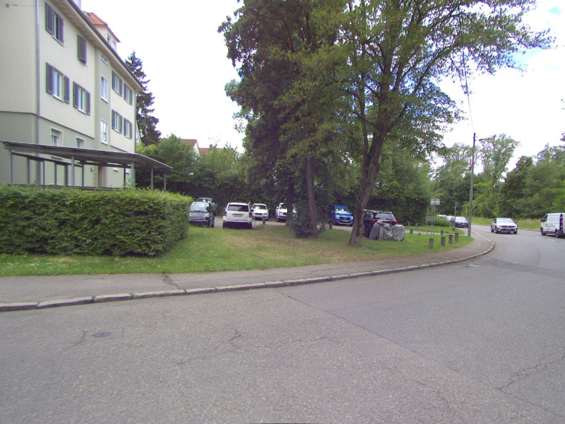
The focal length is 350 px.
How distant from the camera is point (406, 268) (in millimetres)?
10720

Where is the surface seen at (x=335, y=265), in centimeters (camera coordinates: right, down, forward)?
(155, 150, 1001)

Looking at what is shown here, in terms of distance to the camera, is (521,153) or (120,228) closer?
(120,228)

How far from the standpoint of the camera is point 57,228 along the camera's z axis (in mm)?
8947

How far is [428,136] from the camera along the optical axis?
43.7ft

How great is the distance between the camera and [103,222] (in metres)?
9.00

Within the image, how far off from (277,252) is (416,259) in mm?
4978

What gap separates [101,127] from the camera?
24.7m

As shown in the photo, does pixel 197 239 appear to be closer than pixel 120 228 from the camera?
No

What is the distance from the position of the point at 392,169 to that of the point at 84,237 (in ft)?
111

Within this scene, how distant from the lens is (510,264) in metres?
12.2

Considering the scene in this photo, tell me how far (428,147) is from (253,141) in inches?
325

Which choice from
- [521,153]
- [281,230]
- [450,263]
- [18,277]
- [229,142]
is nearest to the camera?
[18,277]

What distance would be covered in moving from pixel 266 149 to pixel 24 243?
11.7 metres

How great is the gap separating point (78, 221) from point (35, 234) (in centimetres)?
107

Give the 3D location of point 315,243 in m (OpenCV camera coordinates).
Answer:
(1.38, 1.25, 14.30)

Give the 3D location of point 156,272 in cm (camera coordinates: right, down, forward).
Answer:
(-286, 133, 793)

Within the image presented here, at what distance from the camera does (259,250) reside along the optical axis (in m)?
12.1

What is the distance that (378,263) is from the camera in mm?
10764

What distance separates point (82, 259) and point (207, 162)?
27.7 metres

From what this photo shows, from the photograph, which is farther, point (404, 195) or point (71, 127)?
point (404, 195)

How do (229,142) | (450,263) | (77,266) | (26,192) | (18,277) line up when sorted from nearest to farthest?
(18,277) → (77,266) → (26,192) → (450,263) → (229,142)

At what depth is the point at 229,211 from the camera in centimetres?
2024
